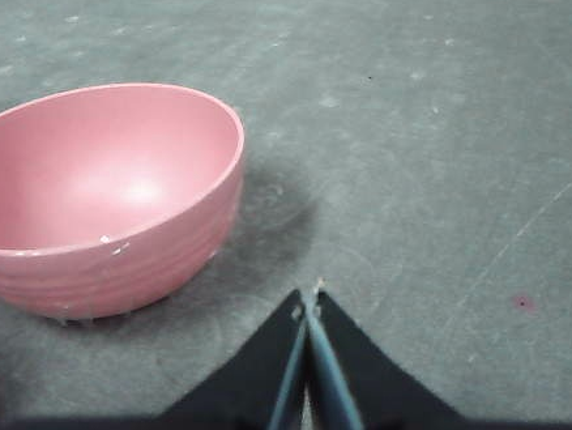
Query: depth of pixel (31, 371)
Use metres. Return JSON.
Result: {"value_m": 0.276}
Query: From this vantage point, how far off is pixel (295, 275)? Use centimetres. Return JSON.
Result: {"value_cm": 31.4}
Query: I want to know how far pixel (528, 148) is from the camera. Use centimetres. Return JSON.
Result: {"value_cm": 39.3}
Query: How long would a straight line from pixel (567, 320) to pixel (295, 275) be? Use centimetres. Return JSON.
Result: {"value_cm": 13.4}
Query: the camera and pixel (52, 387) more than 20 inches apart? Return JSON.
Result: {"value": false}
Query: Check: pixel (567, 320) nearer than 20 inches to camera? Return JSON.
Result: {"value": true}
